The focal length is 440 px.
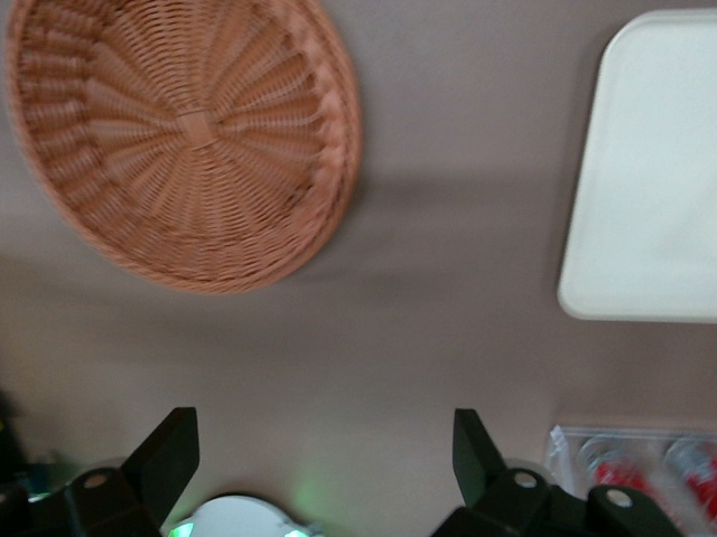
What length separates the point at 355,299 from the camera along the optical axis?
0.464 m

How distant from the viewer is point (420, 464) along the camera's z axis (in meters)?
0.554

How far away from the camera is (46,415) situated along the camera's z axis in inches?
22.40

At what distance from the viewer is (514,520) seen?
0.286ft

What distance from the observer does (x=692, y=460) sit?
0.467m

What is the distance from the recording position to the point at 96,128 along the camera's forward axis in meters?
0.398

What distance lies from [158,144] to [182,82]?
6.2 centimetres

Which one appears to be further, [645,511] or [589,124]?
[589,124]

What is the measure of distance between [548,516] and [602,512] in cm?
1.1

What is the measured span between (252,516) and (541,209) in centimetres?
51.4

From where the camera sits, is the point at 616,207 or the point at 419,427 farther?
the point at 419,427

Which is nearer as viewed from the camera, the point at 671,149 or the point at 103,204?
the point at 671,149

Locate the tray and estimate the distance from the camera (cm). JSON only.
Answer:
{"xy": [650, 190], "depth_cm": 39.3}

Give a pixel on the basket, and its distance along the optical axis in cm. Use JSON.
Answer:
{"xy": [185, 139], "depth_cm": 39.4}

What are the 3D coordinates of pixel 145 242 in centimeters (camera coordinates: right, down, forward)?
(-21.1, -3.1, 42.1)

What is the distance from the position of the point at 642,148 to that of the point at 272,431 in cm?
50.5

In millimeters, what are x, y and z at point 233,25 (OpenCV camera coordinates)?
(-105, -204, 354)

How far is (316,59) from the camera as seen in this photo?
345mm

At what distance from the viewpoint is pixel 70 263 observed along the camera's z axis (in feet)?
1.551
